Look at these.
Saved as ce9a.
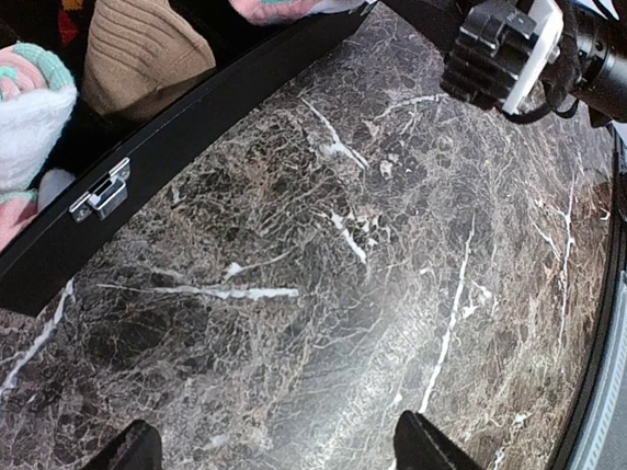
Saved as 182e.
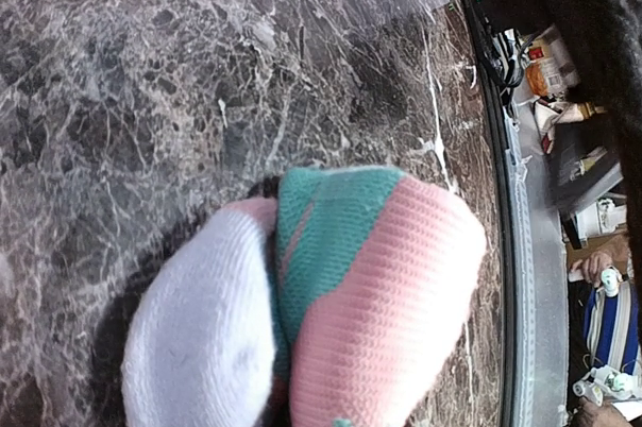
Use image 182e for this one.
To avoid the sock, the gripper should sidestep right.
